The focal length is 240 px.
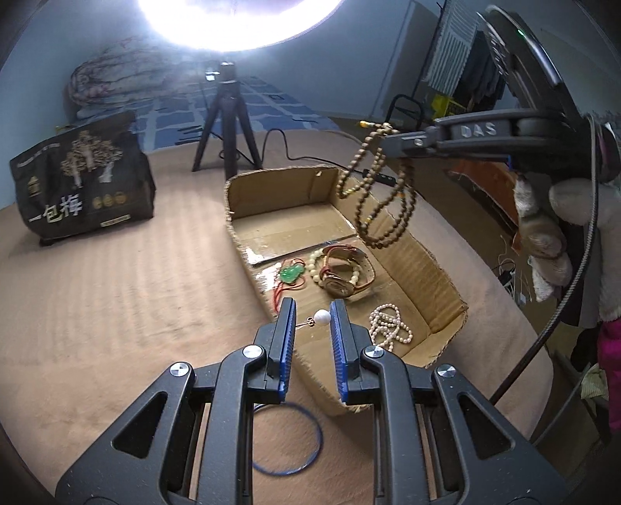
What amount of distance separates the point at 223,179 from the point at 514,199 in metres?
1.610

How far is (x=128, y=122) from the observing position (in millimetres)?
188

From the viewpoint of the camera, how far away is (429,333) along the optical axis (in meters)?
0.238

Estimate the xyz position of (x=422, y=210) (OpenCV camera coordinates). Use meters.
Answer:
(0.212, -0.067, 0.422)

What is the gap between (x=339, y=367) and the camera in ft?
0.263

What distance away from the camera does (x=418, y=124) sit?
150.1 centimetres

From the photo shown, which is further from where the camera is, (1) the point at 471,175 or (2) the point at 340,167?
(1) the point at 471,175

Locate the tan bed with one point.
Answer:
(97,311)

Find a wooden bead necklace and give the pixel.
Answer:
[382, 194]

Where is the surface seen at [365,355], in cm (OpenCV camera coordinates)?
(1.9, 4.0, 7.9)

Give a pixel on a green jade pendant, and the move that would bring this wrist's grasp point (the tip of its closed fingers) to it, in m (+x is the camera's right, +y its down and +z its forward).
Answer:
(290, 274), offset (-0.022, -0.003, 0.127)

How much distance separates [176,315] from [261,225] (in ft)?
0.495

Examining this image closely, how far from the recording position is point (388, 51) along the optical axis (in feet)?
4.689

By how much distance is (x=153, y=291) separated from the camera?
0.689 ft

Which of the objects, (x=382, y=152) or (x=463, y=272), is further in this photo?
(x=463, y=272)

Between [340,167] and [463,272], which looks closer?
[463,272]

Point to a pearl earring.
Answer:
(321, 317)

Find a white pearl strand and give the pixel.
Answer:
(390,324)

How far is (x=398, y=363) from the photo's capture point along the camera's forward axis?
0.073 m

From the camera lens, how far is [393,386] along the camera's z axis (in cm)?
6.3

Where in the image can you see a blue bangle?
(289,439)

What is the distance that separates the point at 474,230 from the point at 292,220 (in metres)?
1.158

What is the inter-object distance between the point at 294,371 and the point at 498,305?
346 millimetres
